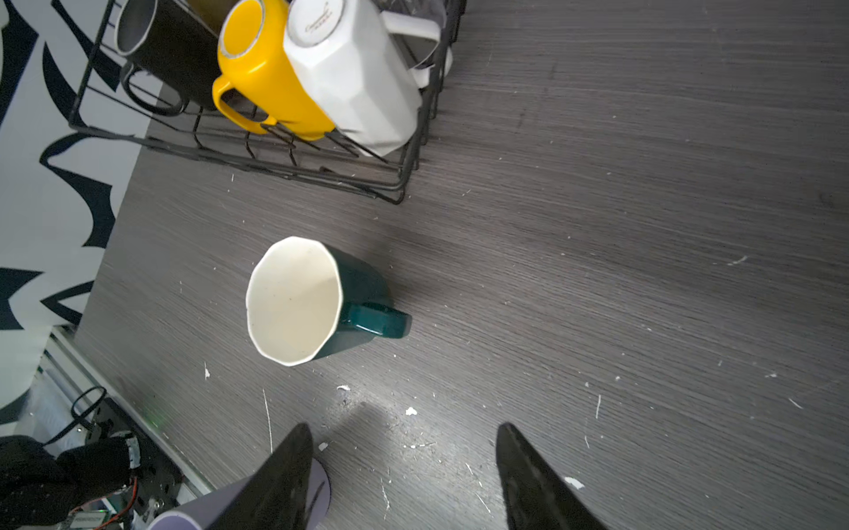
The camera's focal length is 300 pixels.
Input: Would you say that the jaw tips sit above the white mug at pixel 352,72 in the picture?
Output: no
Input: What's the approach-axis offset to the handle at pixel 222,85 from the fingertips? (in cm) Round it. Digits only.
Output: 25
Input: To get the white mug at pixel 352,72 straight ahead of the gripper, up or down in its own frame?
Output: up
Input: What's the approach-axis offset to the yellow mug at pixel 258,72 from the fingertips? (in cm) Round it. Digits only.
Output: 21
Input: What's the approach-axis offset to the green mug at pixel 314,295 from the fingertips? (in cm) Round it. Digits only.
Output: 17
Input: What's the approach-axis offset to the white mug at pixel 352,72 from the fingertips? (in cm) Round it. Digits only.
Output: 17
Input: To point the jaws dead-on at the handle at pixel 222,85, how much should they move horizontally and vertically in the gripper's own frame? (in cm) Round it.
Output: left by 17; up by 11
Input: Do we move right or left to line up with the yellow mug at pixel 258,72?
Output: left
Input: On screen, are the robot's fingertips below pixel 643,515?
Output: no
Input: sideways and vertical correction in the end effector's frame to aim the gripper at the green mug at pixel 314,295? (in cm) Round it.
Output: left by 9; down by 5
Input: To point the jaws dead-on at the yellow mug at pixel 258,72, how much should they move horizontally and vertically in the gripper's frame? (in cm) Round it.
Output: left by 12; up by 11
